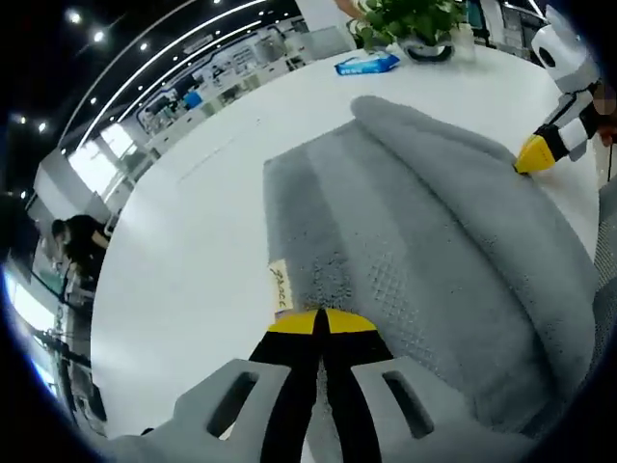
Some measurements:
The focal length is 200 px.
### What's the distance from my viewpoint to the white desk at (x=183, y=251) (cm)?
I'd say 22.1 centimeters.

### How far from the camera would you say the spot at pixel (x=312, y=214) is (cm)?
It's roughly 16.9 centimeters from the lens.

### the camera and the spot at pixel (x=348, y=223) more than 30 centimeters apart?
Nope

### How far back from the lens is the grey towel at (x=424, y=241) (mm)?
Somewhere near 119 millimeters.

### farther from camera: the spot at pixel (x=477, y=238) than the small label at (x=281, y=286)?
Nope

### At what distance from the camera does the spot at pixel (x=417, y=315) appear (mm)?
Around 96 millimeters.

